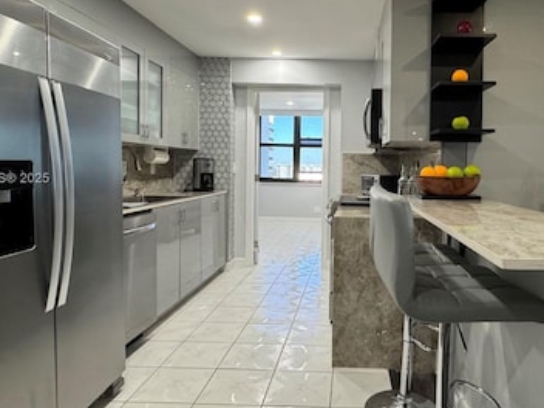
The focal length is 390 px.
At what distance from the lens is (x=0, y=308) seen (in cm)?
163

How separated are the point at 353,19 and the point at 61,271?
2.77 m

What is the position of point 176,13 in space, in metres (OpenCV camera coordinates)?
(-0.75, -1.62, 3.42)

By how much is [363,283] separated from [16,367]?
164cm

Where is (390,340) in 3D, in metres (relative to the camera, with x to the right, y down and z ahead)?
(0.76, 0.84, 2.40)

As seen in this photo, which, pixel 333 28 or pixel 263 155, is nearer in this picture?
pixel 333 28

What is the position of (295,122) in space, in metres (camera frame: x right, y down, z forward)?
(0.64, -1.89, 9.00)

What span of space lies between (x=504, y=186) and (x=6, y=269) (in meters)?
2.56

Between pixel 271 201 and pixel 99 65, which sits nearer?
pixel 99 65

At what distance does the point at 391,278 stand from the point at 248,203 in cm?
401

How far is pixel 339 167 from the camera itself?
4677 millimetres

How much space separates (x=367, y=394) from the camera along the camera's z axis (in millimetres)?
2177

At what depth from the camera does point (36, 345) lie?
5.88 ft

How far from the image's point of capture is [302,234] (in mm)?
7393

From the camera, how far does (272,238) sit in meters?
7.04

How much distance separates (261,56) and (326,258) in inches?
98.2

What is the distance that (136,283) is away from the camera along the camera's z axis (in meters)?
2.92

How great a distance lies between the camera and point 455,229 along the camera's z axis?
1.03m

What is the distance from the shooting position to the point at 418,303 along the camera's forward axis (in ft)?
3.57

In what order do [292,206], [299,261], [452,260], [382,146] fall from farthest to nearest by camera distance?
1. [292,206]
2. [299,261]
3. [382,146]
4. [452,260]

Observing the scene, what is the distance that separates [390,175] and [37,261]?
9.08 feet

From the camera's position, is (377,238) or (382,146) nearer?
(377,238)

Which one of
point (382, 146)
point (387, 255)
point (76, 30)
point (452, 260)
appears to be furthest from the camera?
point (382, 146)
